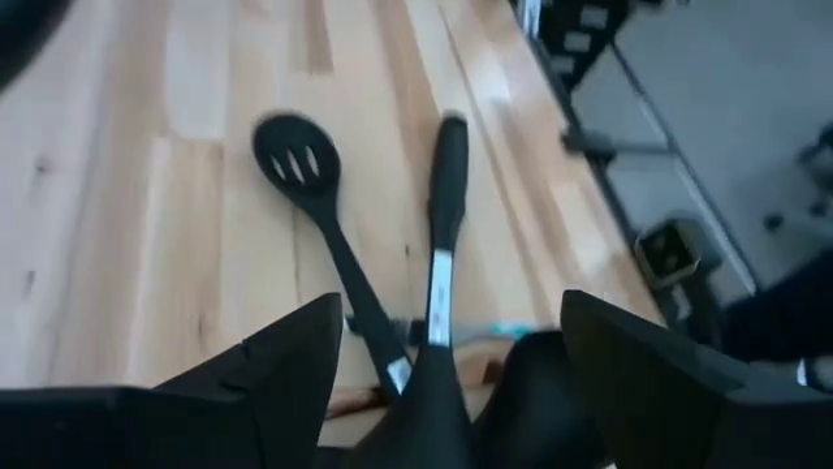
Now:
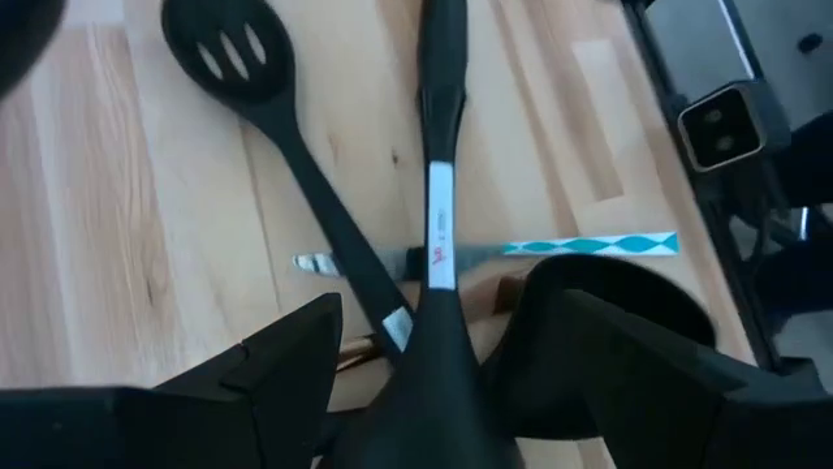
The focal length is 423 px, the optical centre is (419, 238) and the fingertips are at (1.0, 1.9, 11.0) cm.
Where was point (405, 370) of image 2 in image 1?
[400, 406]
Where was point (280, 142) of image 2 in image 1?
[322, 226]
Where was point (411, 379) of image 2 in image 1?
[405, 415]
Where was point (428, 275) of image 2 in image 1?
[428, 334]
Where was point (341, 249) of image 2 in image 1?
[360, 312]
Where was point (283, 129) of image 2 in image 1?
[326, 216]
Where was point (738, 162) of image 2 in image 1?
[683, 276]
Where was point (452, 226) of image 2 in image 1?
[449, 302]
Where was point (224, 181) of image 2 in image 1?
[274, 251]
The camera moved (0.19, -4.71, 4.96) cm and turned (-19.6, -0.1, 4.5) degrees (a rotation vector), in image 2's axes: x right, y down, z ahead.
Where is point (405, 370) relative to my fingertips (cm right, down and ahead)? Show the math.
Same point in image 1: (400, 406)
Lens distortion: small
With the camera's turn undone = (400, 406) rotated by (19.6, 0.1, -4.5) degrees = (409, 254)
Shift in y = 254 − 370 = -116 px
Pixels from centre = 254 − 238 = 16 px
Depth = (focal length × move down − pixels from centre × move ahead) / shift = (423 × (-4.71) − 16 × 4.96) / (-116) = (-1992.33 − 79.36) / (-116) = -2071.69 / (-116) = 17.9 cm
Right of the camera = (x − centre x) × depth / focal length = (405 − 419) × 17.9 / 423 = -0.6 cm
Down from the camera = (y − centre y) × depth / focal length = (370 − 238) × 17.9 / 423 = 5.6 cm
From the fingertips = (right, down, depth) − fingertips = (-0.6, 5.6, 17.9) − (1.0, 1.9, 11.0) = (-1.6, 3.7, 6.9) cm
Would the fingertips close on that exact spot? no
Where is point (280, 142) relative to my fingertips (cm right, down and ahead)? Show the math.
Same point in image 1: (322, 226)
Lens distortion: small
With the camera's turn undone = (322, 226) rotated by (19.6, 0.1, -4.5) degrees = (309, 82)
Shift in y = 82 − 142 = -60 px
Pixels from centre = 82 − 238 = -156 px
Depth = (focal length × move down − pixels from centre × move ahead) / shift = (423 × (-4.71) − (-156) × 4.96) / (-60) = (-1992.33 − (-773.76)) / (-60) = -1218.57 / (-60) = 20.3 cm
Right of the camera = (x − centre x) × depth / focal length = (280 − 419) × 20.3 / 423 = -6.7 cm
Down from the camera = (y − centre y) × depth / focal length = (142 − 238) × 20.3 / 423 = -4.6 cm
From the fingertips = (right, down, depth) − fingertips = (-6.7, -4.6, 20.3) − (1.0, 1.9, 11.0) = (-7.7, -6.5, 9.3) cm
Would the fingertips close on that exact spot? no
